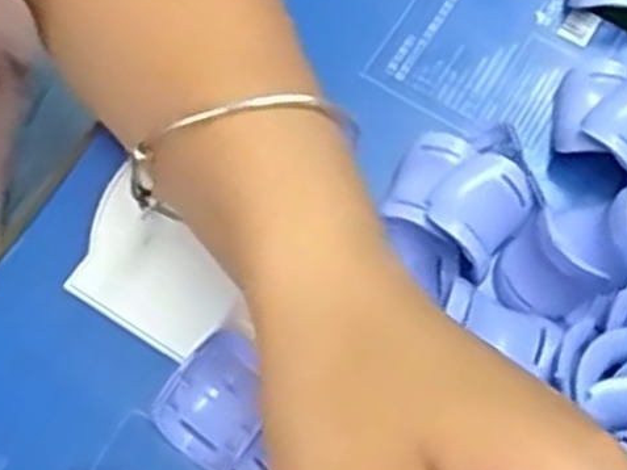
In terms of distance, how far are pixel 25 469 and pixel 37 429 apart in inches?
0.48

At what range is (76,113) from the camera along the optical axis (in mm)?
473

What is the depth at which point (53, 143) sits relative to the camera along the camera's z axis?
18.33 inches

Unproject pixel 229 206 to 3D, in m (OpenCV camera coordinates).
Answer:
(-0.021, -0.007, 0.250)

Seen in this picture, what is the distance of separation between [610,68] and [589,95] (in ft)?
0.040

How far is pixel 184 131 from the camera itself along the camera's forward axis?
27.1 centimetres

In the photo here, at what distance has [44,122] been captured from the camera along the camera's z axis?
469 millimetres

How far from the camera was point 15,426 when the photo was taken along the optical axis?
1.091 feet

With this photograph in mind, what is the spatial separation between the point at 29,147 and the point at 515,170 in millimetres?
243

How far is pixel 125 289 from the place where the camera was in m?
0.333

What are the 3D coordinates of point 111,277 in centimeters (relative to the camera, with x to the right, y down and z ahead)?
(-6.6, 1.3, 33.4)

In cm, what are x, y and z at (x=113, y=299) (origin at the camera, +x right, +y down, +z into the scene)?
(-6.5, 2.1, 33.2)

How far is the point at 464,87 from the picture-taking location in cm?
35.5

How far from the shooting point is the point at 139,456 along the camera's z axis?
0.317 metres

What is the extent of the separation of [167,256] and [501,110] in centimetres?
12.6

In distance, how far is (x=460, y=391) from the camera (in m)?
0.206

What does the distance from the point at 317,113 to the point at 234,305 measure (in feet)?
0.281
